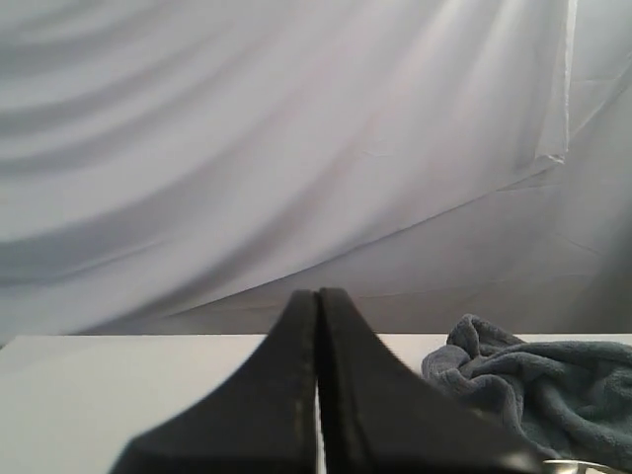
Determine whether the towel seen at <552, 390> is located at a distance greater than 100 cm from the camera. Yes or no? No
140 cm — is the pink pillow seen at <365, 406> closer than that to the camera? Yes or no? This image doesn't seem to have a pink pillow in it.
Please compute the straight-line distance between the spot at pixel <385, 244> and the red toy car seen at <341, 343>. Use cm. I'd need a view that shows the red toy car, and this one doesn't.
